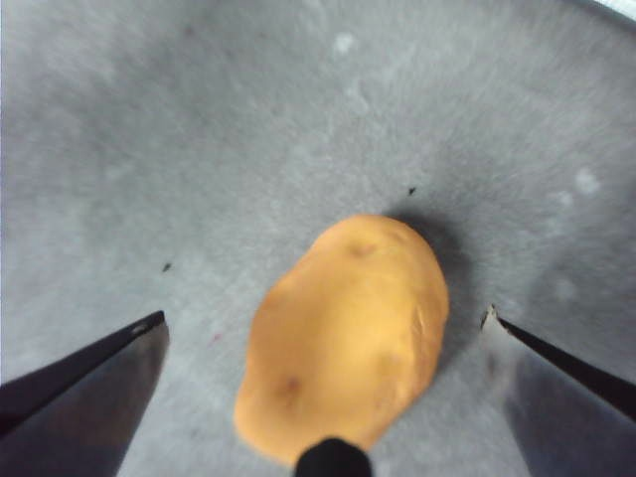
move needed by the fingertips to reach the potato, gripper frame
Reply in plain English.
Shift 0.7 centimeters to the right, 0.5 centimeters down and 0.4 centimeters forward.

